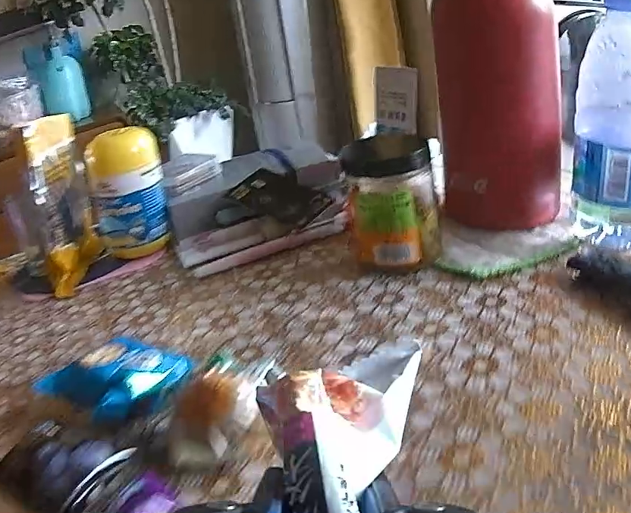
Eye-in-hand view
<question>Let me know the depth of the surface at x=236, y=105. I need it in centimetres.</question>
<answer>Around 167.2 cm.</answer>
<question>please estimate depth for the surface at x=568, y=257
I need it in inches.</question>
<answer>Around 13.8 in.</answer>
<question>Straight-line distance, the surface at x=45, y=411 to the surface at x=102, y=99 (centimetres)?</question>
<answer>Around 149.0 cm.</answer>
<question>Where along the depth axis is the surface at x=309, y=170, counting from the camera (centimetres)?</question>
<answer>Around 51.3 cm.</answer>
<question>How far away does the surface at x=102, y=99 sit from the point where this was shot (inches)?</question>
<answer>Around 62.6 in.</answer>
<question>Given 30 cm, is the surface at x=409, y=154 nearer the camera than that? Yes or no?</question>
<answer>No.</answer>
